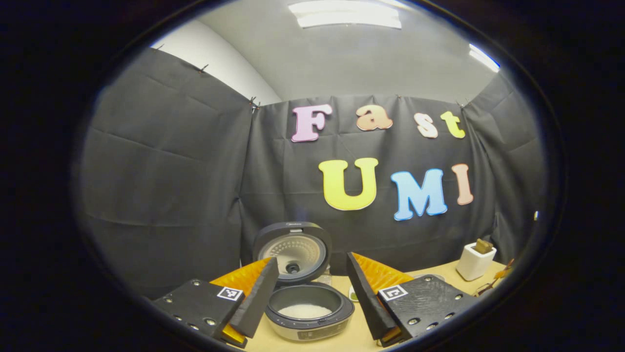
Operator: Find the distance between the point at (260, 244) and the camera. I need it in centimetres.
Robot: Roughly 37.9cm
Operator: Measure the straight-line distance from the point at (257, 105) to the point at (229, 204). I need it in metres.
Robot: Roughly 1.063m
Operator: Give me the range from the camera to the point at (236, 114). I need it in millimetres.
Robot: Roughly 1064mm
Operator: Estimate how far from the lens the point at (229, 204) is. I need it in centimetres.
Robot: Roughly 88.8cm
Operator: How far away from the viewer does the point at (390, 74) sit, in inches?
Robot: Roughly 74.7in
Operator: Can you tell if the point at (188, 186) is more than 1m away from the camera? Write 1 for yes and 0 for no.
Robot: 0
